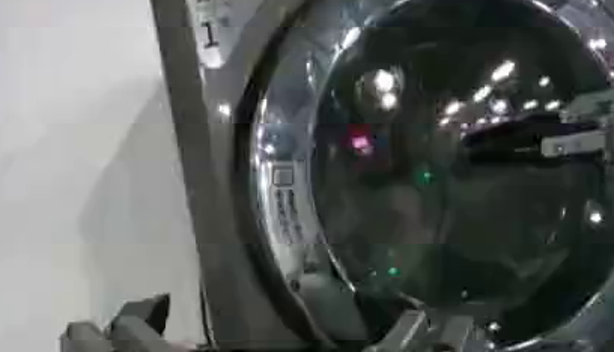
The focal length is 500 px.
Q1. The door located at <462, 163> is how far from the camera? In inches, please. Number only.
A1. 26.4

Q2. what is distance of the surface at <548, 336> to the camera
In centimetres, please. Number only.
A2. 61.7

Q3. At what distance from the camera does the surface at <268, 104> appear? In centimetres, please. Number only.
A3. 59.7

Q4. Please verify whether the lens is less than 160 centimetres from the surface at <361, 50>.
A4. yes

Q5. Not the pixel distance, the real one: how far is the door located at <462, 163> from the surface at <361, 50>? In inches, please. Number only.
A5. 7.7

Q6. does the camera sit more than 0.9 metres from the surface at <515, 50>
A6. no

